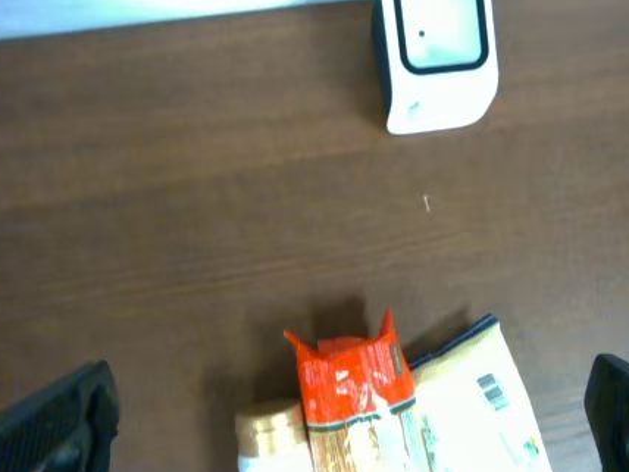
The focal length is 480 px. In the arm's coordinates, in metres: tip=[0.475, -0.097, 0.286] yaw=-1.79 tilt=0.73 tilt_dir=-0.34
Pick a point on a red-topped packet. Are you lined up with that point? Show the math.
Red-topped packet: pixel (356, 381)
Spot straight below the gripper: (313, 357)
Error right in the image ≈ 0.030 m
Error up in the image ≈ -0.016 m
Image right, in the arm's axes = (cos(yaw), sin(yaw)) = (cos(-1.79), sin(-1.79)) = (-0.217, -0.976)
Image up, in the arm's axes = (-sin(yaw), cos(yaw)) = (0.976, -0.217)
Move = error right × image right + error up × image up = 0.030 × (-0.217, -0.976) + (-0.016) × (0.976, -0.217) = (-0.022, -0.026) m
Target = tip + move = (0.475, -0.097) + (-0.022, -0.026) = (0.453, -0.123) m
Length of the move = √((-0.022)² + (-0.026)²) = 0.034 m
Lined up (within 0.02 m)? 0.034 ≥ 0.02, so no
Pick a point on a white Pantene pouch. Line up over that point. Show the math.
White Pantene pouch: pixel (476, 421)
Spot straight below the gripper: (313, 357)
Error right in the image ≈ 0.118 m
Error up in the image ≈ -0.043 m
Image right, in the arm's axes = (cos(yaw), sin(yaw)) = (cos(-1.79), sin(-1.79)) = (-0.217, -0.976)
Image up, in the arm's axes = (-sin(yaw), cos(yaw)) = (0.976, -0.217)
Move = error right × image right + error up × image up = 0.118 × (-0.217, -0.976) + (-0.043) × (0.976, -0.217) = (-0.068, -0.106) m
Target = tip + move = (0.475, -0.097) + (-0.068, -0.106) = (0.407, -0.203) m
Length of the move = √((-0.068)² + (-0.106)²) = 0.126 m
Lined up already (within 0.02 m)? 0.126 ≥ 0.02, so no
